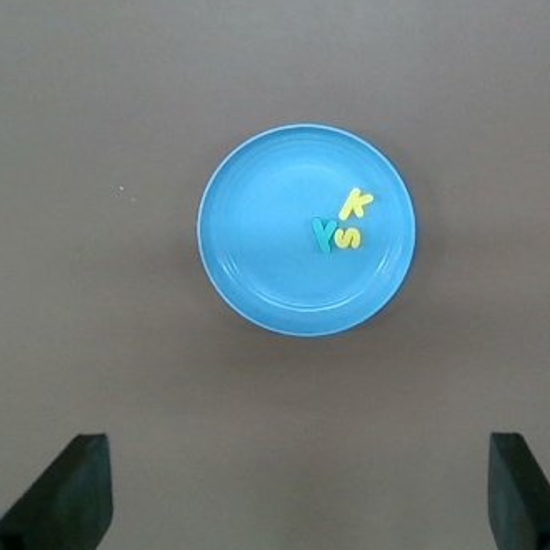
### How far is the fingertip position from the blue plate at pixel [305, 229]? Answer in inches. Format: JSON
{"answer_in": 17.7}

